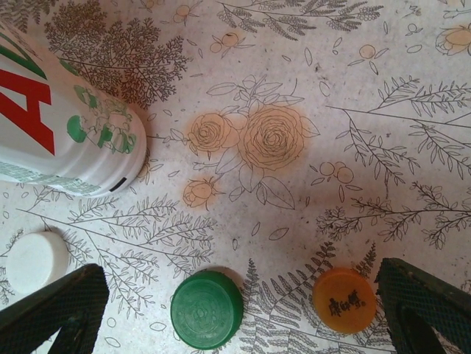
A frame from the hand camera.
Q: To withdraw sideways from the white bottle, should the gripper move to the left or to the right?
A: right
Q: what side of the gripper is the orange cap at (344, 300) on, horizontally speaking, in this image?
A: right
Q: Across the image, toward the white cap at (35, 259), which way does the dark green cap at (207, 308) need to go? Left or right?
A: left
Q: gripper needs to back off from the white bottle — up or down in the frame?
A: down
